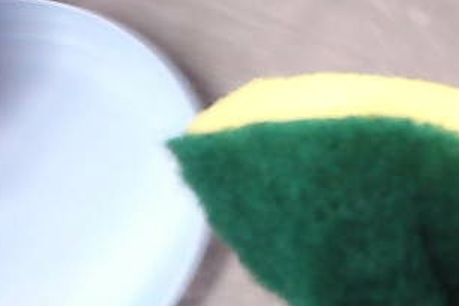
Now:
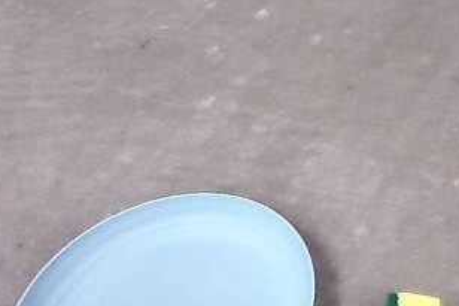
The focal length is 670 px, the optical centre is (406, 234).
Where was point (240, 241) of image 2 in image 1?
[95, 82]
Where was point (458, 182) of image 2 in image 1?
[419, 17]
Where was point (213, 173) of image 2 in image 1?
out of view
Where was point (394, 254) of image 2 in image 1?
hidden
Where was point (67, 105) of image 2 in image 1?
out of view
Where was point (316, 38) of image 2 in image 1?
out of view
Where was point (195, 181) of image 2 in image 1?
out of view
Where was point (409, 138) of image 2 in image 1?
out of view
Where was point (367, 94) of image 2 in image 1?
out of view
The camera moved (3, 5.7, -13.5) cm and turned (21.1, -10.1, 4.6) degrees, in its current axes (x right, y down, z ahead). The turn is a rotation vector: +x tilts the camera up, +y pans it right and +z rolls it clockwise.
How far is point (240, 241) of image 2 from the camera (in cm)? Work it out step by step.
Same point in image 1: (95, 82)
Lens distortion: small
Without the rotation = (95, 82) rotated by (-21.1, 10.1, -4.6) degrees = (231, 353)
Parallax in y = 353 − 241 = 112 px
Pixels from centre = 353 − 234 = 119 px
Depth = (focal length × move down − pixels from centre × move ahead) ÷ parallax = (670 × 5.7 − 119 × (-13.5)) ÷ 112 = (3819 − (-1606.5)) ÷ 112 = 5425.5 ÷ 112 = 48.4 cm
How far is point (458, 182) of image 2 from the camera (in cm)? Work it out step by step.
Same point in image 1: (419, 17)
Lens distortion: small
Without the rotation = (419, 17) rotated by (-21.1, 10.1, -4.6) degrees = (529, 265)
Parallax in y = 265 − 182 = 83 px
Pixels from centre = 265 − 234 = 31 px
Depth = (focal length × move down − pixels from centre × move ahead) ÷ parallax = (670 × 5.7 − 31 × (-13.5)) ÷ 83 = (3819 − (-418.5)) ÷ 83 = 4237.5 ÷ 83 = 51.1 cm
